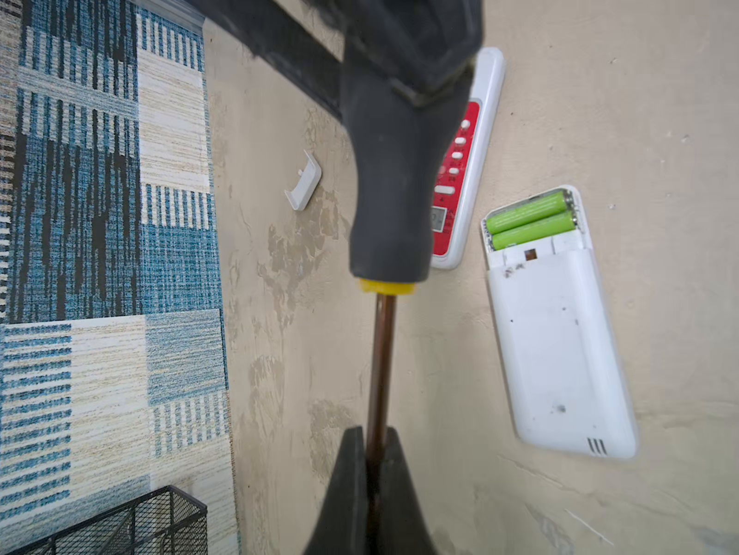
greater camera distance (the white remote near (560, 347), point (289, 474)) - point (289, 474)
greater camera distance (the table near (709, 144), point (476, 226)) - point (476, 226)
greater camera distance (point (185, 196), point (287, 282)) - point (185, 196)
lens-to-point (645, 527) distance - 15 centimetres
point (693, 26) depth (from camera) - 14 centimetres
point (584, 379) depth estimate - 15 centimetres
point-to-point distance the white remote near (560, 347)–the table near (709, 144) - 10 centimetres
